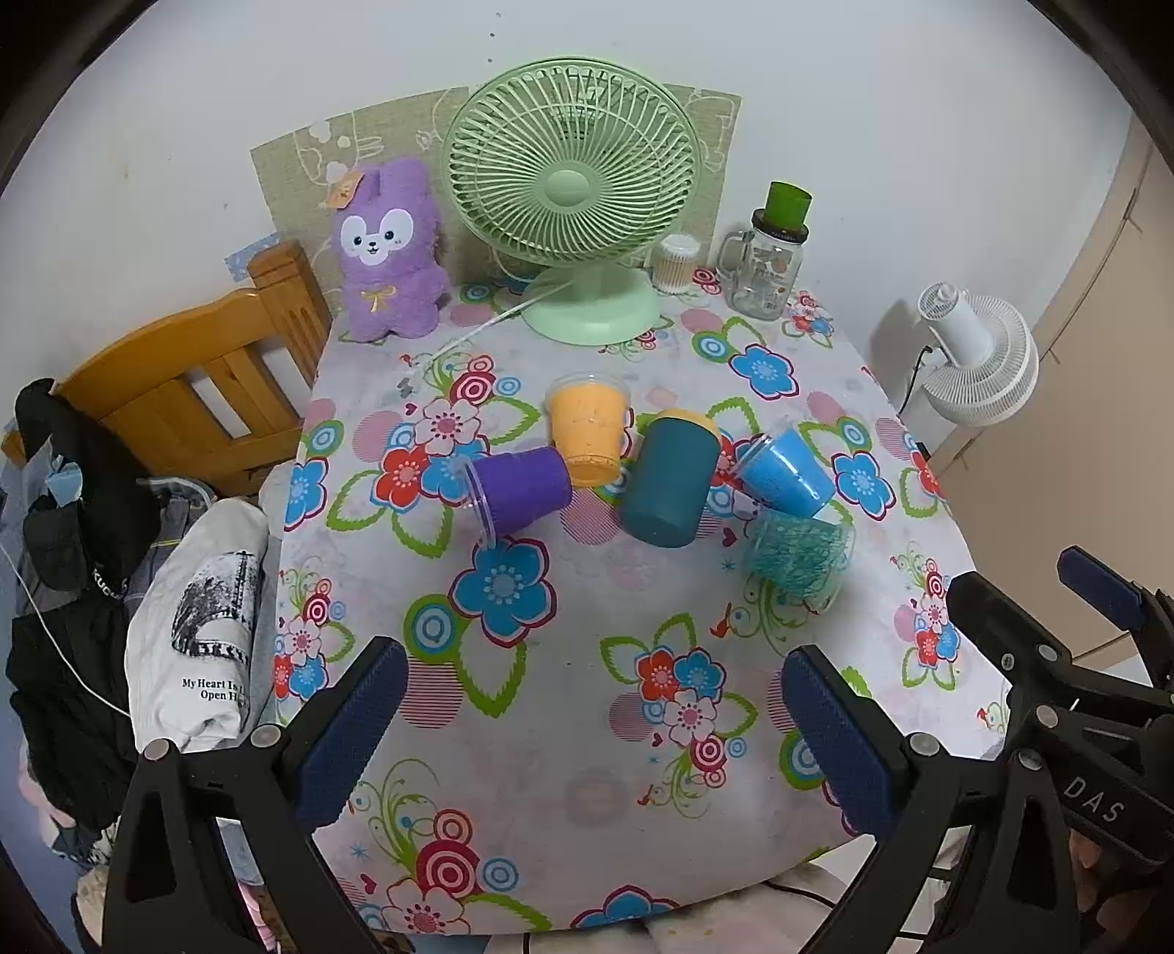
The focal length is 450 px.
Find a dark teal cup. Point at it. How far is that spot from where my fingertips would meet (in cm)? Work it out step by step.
Where the fingertips would meet: at (590, 629), depth: about 13.1 cm
Dark teal cup: at (671, 478), depth: about 34.8 cm
Ahead = object depth - fingertip depth = 34.8 - 13.1 = 21.7 cm
Right of the fingertips: about 6.3 cm
Down from the fingertips: about -6.1 cm
Straight-line distance = sqrt(ahead^2 + right^2 + down^2) = sqrt(21.7^2 + 6.3^2 + (-6.1)^2) = 23.4 cm
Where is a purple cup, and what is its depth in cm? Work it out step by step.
Pixel: (521, 489)
Edges: (510, 453), (530, 524)
Span in the image = sqrt((530 - 510)^2 + (524 - 453)^2) = 74 px
Actual span: about 5.7 cm
Depth = focal length * actual span / span in the image = 450 * 5.7 / 74 = 34.7 cm
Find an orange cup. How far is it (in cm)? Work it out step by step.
Pixel: (589, 431)
Edges: (587, 380), (587, 488)
Span in the image = 488 - 380 = 108 px
Actual span: about 9.3 cm
Depth = focal length * actual span / span in the image = 450 * 9.3 / 108 = 38.8 cm
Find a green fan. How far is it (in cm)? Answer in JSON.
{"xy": [580, 199], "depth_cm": 29.7}
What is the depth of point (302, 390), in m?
0.614
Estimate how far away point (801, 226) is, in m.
0.423
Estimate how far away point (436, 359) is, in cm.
48.1
